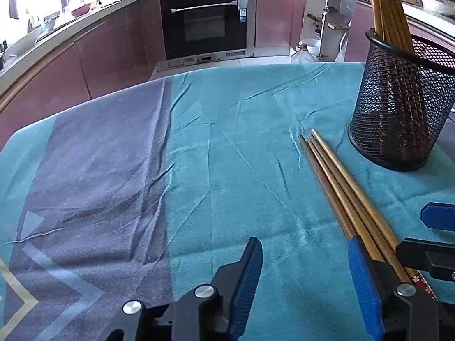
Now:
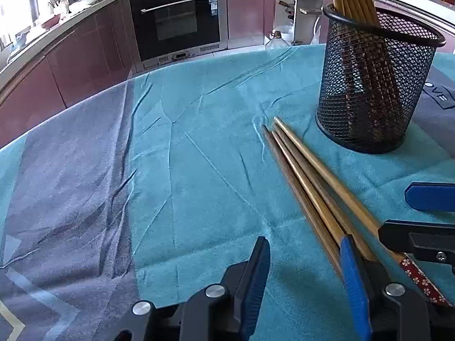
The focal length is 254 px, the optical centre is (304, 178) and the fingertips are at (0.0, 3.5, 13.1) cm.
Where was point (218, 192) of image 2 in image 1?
[257, 193]
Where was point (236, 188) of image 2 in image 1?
[273, 190]
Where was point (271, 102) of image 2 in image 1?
[307, 114]
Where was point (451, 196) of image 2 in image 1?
out of view
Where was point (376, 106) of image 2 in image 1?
[406, 127]
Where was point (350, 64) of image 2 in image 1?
[385, 87]
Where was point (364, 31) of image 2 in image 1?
[401, 58]
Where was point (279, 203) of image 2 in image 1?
[313, 208]
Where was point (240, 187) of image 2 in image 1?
[277, 190]
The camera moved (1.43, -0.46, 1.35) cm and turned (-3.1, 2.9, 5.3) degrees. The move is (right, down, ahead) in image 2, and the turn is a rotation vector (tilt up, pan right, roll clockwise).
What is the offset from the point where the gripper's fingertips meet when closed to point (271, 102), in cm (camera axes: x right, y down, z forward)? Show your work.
In image 1: (307, 114)
Lens distortion: too large to triangulate
Depth ≈ 22.1 cm
Right of the camera ≈ -3.0 cm
Down from the camera ≈ -6.8 cm
Offset = (right, down, depth) - fingertips = (-3.0, -6.8, 22.1) - (0.0, 3.5, 13.1) = (-3.0, -10.3, 9.0) cm
Would closing now pinch that exact spot? no
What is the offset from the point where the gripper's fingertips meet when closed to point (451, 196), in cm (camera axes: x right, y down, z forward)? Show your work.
In image 1: out of view, so can't triangulate
Depth ≈ 13.8 cm
Right of the camera ≈ 9.1 cm
Down from the camera ≈ 1.1 cm
Offset = (right, down, depth) - fingertips = (9.1, 1.1, 13.8) - (0.0, 3.5, 13.1) = (9.1, -2.4, 0.7) cm
Would closing now pinch that exact spot? no
